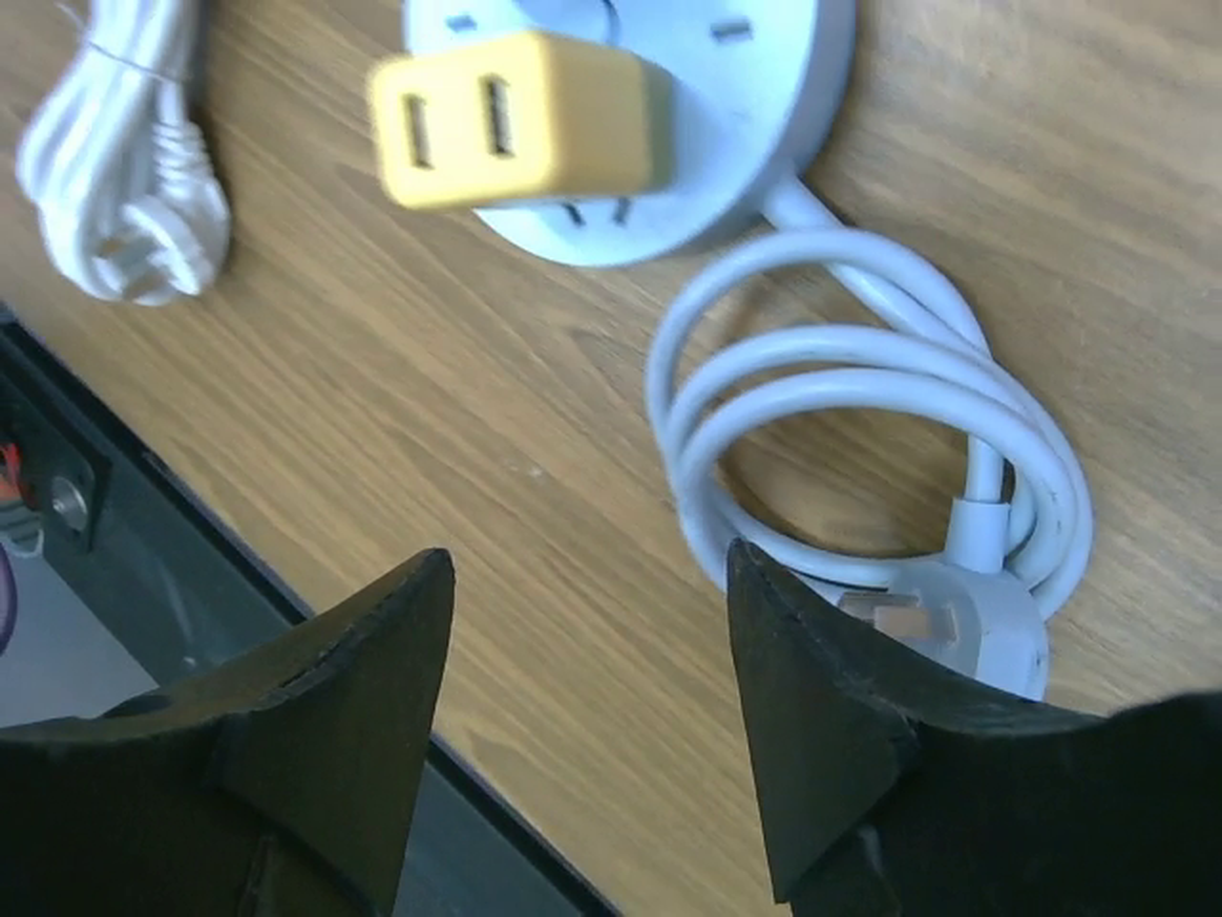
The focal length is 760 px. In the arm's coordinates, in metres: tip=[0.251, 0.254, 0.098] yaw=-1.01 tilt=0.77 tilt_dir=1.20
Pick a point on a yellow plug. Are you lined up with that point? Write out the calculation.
Yellow plug: pixel (520, 115)
Where the gripper would land, going straight down: (676, 503)
Offset right in the image ≈ -0.005 m
Offset up in the image ≈ 0.080 m
Image right, in the arm's axes = (cos(yaw), sin(yaw)) = (cos(-1.01), sin(-1.01)) = (0.532, -0.847)
Image up, in the arm's axes = (-sin(yaw), cos(yaw)) = (0.847, 0.532)
Move = offset right · image right + offset up · image up = -0.005 · (0.532, -0.847) + 0.080 · (0.847, 0.532) = (0.065, 0.047) m
Target = tip + move = (0.251, 0.254) + (0.065, 0.047) = (0.316, 0.301) m
Distance to move = √(0.065² + 0.047²) = 0.080 m
Lined up (within 0.02 m)? 0.080 ≥ 0.02, so no
